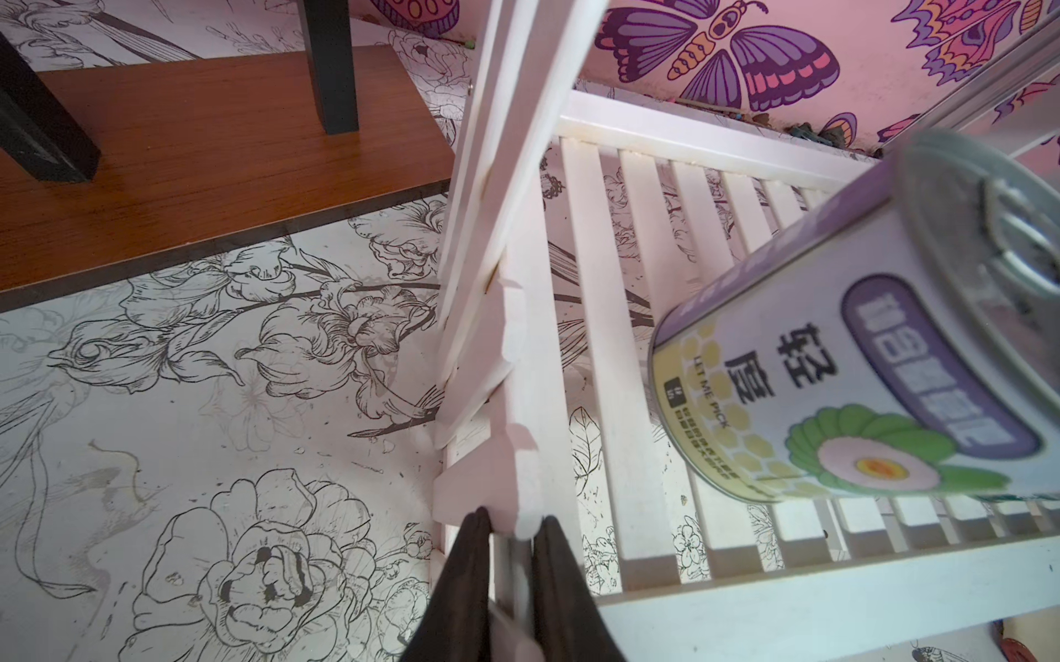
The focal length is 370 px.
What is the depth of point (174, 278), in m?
0.226
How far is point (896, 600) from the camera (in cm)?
11.1
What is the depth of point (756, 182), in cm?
18.0
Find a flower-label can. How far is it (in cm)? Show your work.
Position in the image: (859, 366)
Edge pixels: (852, 183), (858, 494)
Size in pixels = √((858 − 852)² + (494 − 183)²) = 311 px
True size ≈ 7.5 cm
Distance = focal length × true size ÷ size in pixels = 370 × 7.5 ÷ 311 = 8.9 cm
